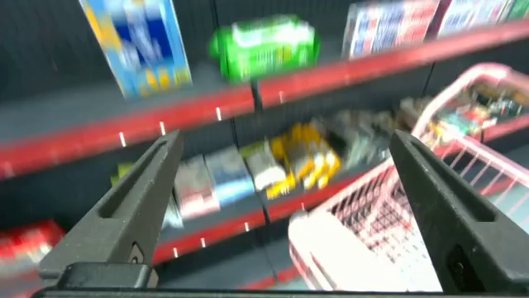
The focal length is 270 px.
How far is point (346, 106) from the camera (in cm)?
104.1
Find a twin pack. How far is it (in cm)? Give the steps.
Location: (133, 24)
Edges: (103, 50), (178, 30)
Size in pixels = √((178 − 103)² + (50 − 30)²) = 78 px
Actual size ≈ 13.4 cm
Depth = focal length × actual size ÷ size in pixels = 270 × 13.4 ÷ 78 = 46.4 cm
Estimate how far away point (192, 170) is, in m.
0.900
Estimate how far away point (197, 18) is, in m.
0.689
